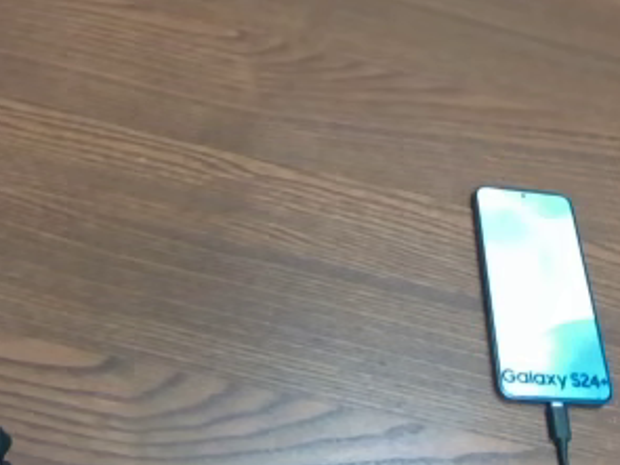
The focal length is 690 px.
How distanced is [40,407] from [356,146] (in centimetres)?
27.1

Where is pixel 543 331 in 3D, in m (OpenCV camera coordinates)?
(0.150, 0.064, 0.433)

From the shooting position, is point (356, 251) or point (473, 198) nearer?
point (356, 251)

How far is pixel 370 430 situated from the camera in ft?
1.28

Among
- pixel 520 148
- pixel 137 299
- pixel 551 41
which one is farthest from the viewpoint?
pixel 551 41

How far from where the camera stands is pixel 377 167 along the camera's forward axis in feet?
1.62

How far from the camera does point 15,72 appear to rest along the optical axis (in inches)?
19.11

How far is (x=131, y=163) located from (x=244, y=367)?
16.1cm

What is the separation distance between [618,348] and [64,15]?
46.5cm

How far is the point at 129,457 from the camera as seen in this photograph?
14.25 inches

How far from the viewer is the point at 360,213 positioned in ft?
1.53

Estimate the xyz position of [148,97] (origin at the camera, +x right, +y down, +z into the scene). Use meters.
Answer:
(-0.115, -0.096, 0.492)

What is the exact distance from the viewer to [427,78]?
0.55m

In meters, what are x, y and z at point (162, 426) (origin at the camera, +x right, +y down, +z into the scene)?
(-0.079, 0.105, 0.373)

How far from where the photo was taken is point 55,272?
41.0 cm

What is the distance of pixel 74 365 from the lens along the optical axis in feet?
1.26

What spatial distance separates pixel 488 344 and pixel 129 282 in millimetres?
226

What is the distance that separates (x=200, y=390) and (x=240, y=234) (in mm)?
106

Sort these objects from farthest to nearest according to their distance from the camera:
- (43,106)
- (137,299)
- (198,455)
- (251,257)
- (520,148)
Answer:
(520,148)
(43,106)
(251,257)
(137,299)
(198,455)

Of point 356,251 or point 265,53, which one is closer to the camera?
point 356,251

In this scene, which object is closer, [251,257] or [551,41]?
[251,257]

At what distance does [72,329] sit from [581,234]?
35.1 cm

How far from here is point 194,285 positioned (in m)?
0.42
